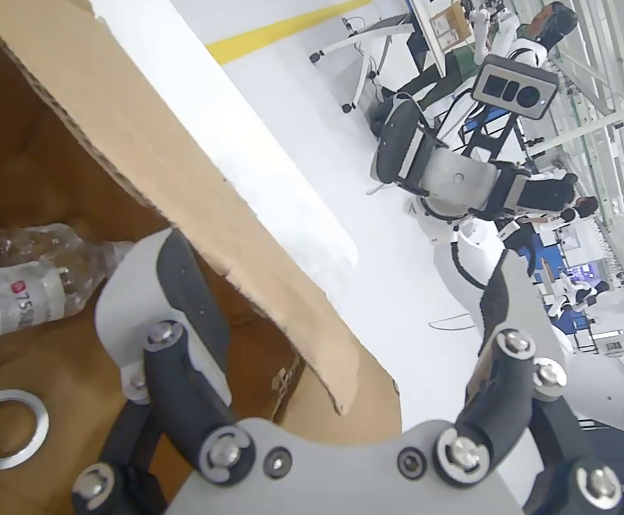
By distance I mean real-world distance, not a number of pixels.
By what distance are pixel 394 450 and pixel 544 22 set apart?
9.893 ft

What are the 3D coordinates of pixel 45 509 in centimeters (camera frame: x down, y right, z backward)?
(16.9, -17.9, -22.1)

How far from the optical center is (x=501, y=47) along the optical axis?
180.4 cm

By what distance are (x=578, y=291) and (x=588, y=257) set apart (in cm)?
57.7

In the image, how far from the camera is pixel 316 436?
210mm

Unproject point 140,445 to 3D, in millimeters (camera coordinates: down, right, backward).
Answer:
(45, -42, -82)

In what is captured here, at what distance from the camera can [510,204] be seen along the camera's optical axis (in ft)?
0.717

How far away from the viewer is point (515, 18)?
164.9 centimetres

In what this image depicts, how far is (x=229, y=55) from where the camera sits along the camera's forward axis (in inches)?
59.59

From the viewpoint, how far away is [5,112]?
202 mm

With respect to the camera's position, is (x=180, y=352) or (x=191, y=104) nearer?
(x=180, y=352)

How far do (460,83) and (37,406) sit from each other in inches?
115.04

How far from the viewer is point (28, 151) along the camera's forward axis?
24.9cm

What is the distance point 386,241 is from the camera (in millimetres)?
2232

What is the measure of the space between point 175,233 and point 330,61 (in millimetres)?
2685

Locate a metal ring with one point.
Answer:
[5, 428]

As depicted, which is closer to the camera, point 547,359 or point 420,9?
point 547,359

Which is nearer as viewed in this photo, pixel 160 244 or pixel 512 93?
pixel 160 244
